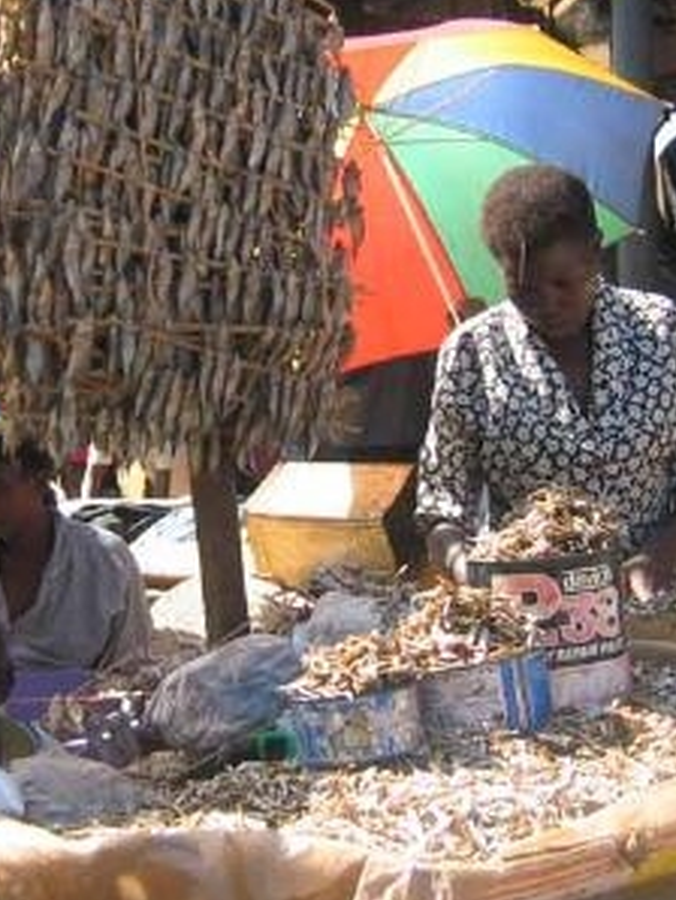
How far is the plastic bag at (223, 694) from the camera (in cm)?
210.5
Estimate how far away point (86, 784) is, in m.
1.854
